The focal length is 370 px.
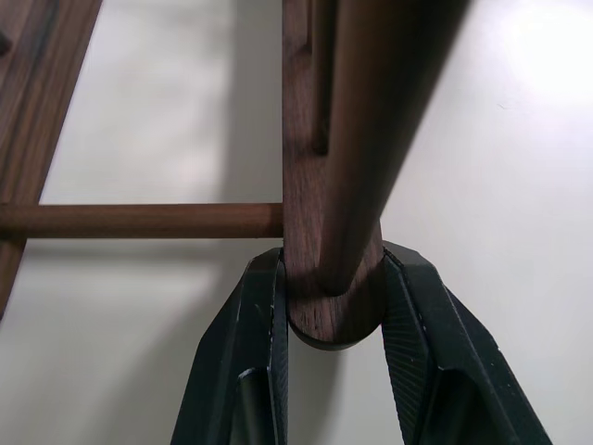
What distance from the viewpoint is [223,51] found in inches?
6.27

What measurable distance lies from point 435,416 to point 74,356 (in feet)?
0.312

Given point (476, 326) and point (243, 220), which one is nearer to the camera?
point (476, 326)

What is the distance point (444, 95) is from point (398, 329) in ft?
0.385

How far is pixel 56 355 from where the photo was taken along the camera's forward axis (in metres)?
0.102

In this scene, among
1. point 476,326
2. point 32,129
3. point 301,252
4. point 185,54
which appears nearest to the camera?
point 476,326

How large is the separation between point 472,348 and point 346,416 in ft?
0.158

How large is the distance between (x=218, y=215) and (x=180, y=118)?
6.3 centimetres

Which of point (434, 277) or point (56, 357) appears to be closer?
point (434, 277)

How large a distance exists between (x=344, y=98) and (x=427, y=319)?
43 millimetres

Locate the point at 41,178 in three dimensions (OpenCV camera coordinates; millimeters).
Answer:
(-93, -17, 132)

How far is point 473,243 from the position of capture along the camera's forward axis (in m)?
0.122

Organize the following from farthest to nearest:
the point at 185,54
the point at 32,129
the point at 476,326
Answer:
the point at 185,54
the point at 32,129
the point at 476,326

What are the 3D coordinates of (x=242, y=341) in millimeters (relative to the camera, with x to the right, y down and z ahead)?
(-10, 21, 64)

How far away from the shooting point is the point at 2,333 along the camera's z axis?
0.343 feet

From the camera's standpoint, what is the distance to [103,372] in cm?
10.0

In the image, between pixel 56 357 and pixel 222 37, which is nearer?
pixel 56 357

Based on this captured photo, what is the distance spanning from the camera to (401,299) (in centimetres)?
7.2

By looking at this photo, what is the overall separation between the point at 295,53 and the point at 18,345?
0.122 metres

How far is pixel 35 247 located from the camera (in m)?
0.119

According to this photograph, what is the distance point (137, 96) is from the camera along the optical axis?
0.147 m

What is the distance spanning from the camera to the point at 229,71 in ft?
0.505

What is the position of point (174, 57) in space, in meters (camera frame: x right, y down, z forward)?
(-0.053, -0.072, 0.157)
